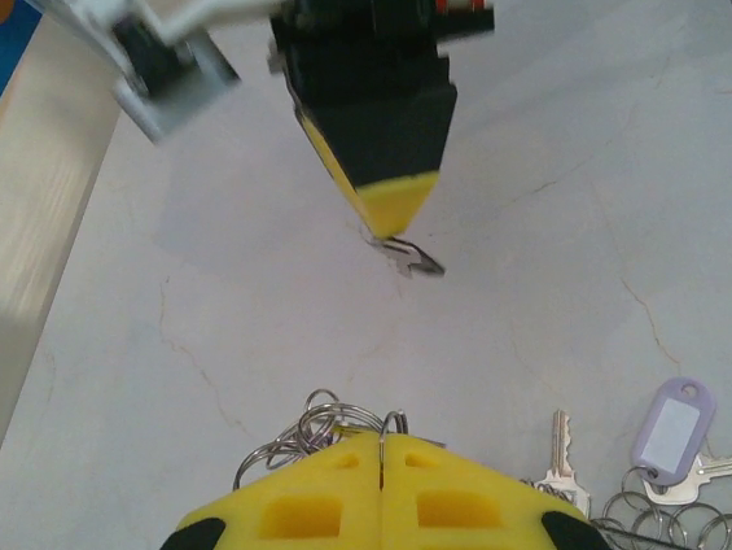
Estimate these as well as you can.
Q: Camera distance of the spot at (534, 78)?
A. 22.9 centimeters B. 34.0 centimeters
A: B
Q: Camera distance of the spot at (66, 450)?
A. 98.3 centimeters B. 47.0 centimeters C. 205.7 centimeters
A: B
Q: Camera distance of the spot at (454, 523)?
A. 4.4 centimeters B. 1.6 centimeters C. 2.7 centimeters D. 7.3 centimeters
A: D
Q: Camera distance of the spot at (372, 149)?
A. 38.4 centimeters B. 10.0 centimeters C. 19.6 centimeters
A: C
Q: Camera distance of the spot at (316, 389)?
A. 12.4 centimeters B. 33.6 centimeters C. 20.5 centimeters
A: B
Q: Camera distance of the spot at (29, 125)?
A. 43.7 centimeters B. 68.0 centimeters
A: B
